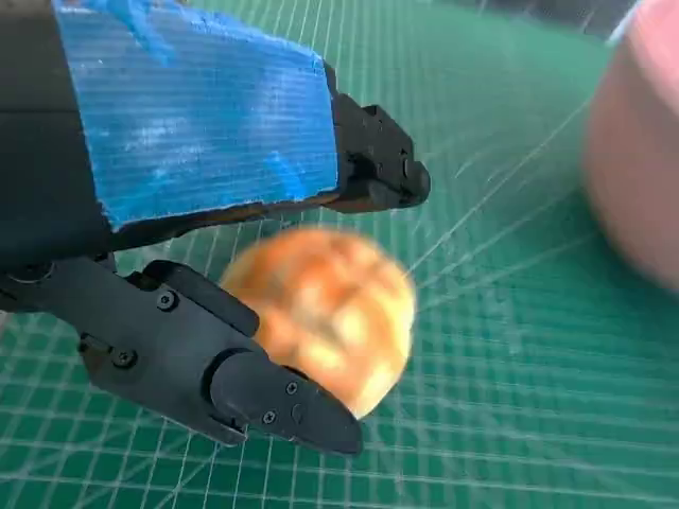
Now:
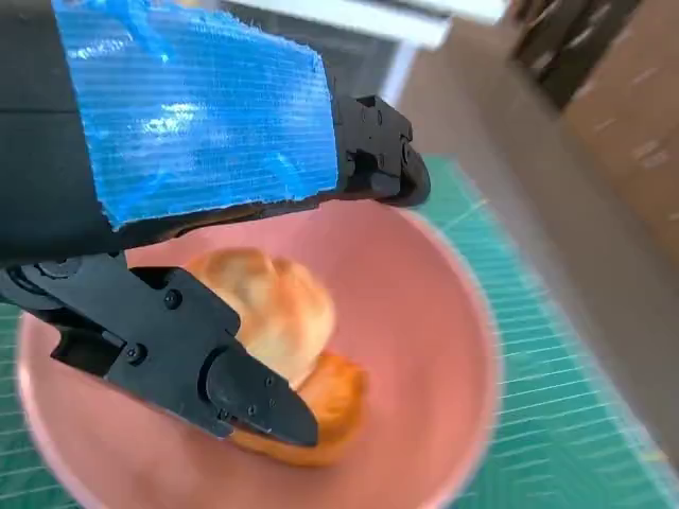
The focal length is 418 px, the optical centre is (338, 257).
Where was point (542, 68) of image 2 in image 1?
out of view
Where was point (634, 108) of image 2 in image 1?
out of view
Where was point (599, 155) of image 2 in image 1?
out of view
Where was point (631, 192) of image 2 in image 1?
out of view
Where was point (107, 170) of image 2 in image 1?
on the gripper
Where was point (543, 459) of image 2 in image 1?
out of view
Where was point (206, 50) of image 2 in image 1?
on the gripper
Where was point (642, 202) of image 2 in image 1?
out of view
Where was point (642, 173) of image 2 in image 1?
out of view
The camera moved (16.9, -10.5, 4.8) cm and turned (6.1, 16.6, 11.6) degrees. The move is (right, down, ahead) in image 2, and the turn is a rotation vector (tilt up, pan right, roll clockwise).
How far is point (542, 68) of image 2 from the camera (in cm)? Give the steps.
Match in image 1: out of view, so can't triangulate
Depth by eye ≈ 246.0 cm
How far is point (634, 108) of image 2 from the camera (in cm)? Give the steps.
Match in image 1: out of view, so can't triangulate
Depth by eye ≈ 188.4 cm
